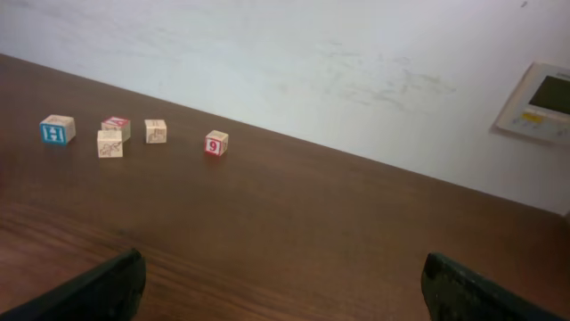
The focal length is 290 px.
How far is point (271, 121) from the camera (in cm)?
63.1
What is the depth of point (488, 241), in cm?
46.1
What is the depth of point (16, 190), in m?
0.324
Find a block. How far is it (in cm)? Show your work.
Position in the image: (58, 125)
Endpoints: (57, 115), (57, 144)
Size in the image = 144 - 115 = 29 px
Physical size ≈ 4.1 cm
Depth = focal length × physical size / size in the image = 290 × 4.1 / 29 = 41.0 cm
